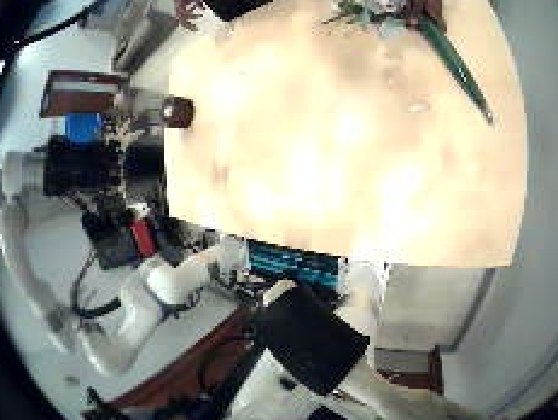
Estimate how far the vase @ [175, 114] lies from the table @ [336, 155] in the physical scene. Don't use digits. fifty-five centimetres
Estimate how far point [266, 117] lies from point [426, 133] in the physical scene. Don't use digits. thirty-eight centimetres
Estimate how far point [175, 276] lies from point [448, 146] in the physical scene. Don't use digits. seventy-one centimetres
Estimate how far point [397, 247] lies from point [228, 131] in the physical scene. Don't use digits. fifty-five centimetres
